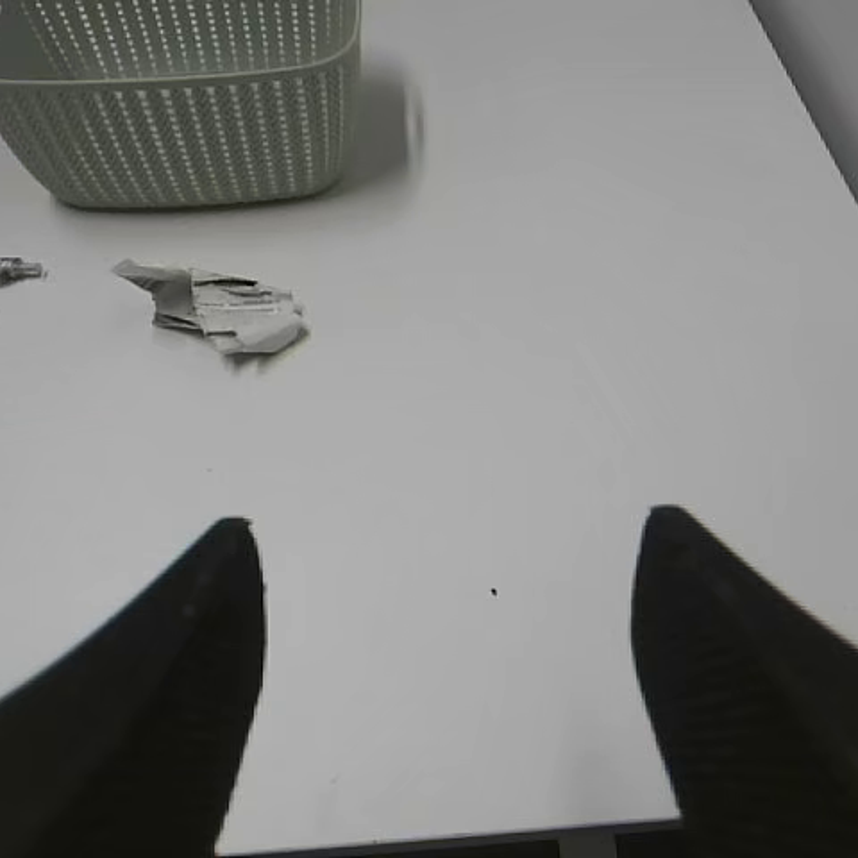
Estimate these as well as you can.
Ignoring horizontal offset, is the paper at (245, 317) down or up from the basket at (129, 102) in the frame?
Down.

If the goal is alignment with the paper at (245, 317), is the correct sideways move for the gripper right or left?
Left.

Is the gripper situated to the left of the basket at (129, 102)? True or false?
False.

